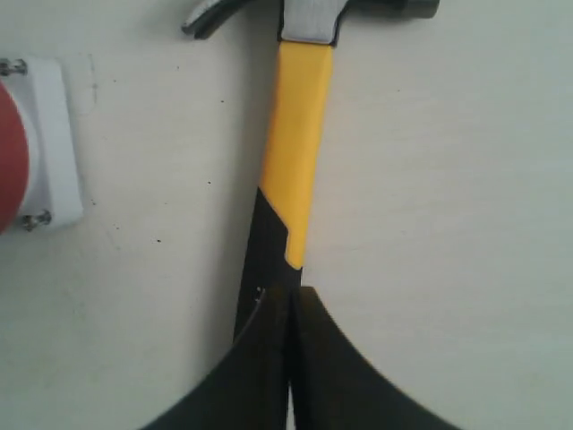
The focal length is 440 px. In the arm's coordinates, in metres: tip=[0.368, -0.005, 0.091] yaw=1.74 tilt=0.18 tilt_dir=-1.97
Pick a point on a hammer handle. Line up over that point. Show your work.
Hammer handle: pixel (277, 239)
Where the gripper would land: (319, 210)
Offset right in the picture: about -0.018 m
Offset up in the picture: about -0.010 m
Picture right, in the arm's axes = (cos(yaw), sin(yaw)) = (cos(1.74), sin(1.74)) = (-0.168, 0.986)
Picture up, in the arm's axes = (-sin(yaw), cos(yaw)) = (-0.986, -0.168)
Move = offset right * picture right + offset up * picture up = -0.018 * (-0.168, 0.986) + (-0.010) * (-0.986, -0.168) = (0.013, -0.016) m
Target = tip + move = (0.368, -0.005) + (0.013, -0.016) = (0.381, -0.021) m
Length of the move = sqrt(0.013^2 + (-0.016)^2) = 0.021 m
Already lined up (within 0.02 m)? 0.021 >= 0.02, so no
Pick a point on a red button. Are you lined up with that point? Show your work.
Red button: pixel (14, 167)
Where the gripper would land: (319, 210)
Offset right in the picture: about -0.137 m
Offset up in the picture: about 0.021 m
Picture right, in the arm's axes = (cos(yaw), sin(yaw)) = (cos(1.74), sin(1.74)) = (-0.168, 0.986)
Picture up, in the arm's axes = (-sin(yaw), cos(yaw)) = (-0.986, -0.168)
Move = offset right * picture right + offset up * picture up = -0.137 * (-0.168, 0.986) + 0.021 * (-0.986, -0.168) = (0.002, -0.139) m
Target = tip + move = (0.368, -0.005) + (0.002, -0.139) = (0.370, -0.144) m
Length of the move = sqrt(0.002^2 + (-0.139)^2) = 0.139 m
Lined up (within 0.02 m)? 0.139 >= 0.02, so no
